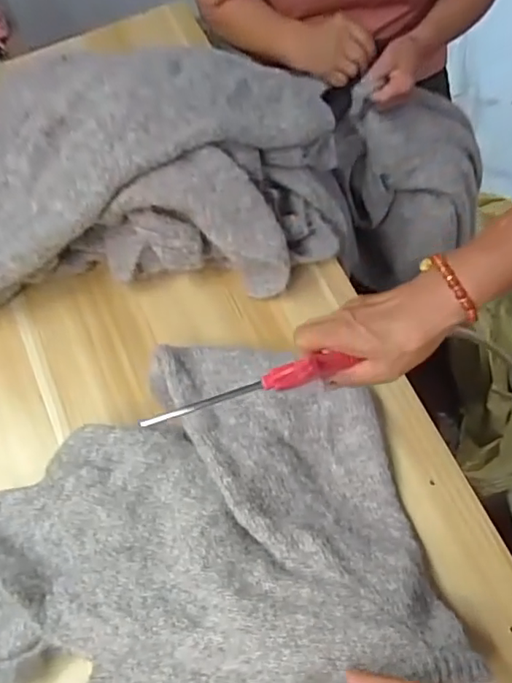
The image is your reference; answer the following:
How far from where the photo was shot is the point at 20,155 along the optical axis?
73.3 centimetres

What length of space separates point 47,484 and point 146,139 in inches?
15.46

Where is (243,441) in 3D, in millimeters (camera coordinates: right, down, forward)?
(-12, 117, 555)

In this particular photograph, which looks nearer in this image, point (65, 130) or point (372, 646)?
point (372, 646)

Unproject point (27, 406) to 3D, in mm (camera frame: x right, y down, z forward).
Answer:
(-288, 102, 708)

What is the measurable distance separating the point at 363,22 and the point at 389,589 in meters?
0.835

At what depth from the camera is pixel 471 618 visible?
1.521 feet

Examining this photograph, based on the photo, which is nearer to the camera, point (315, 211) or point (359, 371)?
point (359, 371)

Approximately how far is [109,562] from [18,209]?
452 mm

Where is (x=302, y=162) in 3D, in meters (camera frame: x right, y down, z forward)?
(0.068, -0.202, 0.787)

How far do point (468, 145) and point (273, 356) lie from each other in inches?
24.23

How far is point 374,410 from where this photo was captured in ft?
1.909

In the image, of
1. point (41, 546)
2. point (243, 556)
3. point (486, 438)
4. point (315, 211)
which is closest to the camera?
point (243, 556)

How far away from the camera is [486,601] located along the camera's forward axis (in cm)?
47.5

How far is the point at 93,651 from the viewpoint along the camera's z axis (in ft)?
1.482

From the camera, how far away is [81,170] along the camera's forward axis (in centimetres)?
70.2

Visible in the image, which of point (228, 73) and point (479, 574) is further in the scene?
point (228, 73)

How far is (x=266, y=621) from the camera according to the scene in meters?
0.418

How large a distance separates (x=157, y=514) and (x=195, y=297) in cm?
30.8

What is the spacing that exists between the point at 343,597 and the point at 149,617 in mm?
185

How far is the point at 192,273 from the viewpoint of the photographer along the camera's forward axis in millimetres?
742

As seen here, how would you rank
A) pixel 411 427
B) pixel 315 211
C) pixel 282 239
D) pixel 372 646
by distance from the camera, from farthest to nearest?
pixel 315 211, pixel 282 239, pixel 411 427, pixel 372 646

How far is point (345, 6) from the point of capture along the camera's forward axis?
92.7 cm
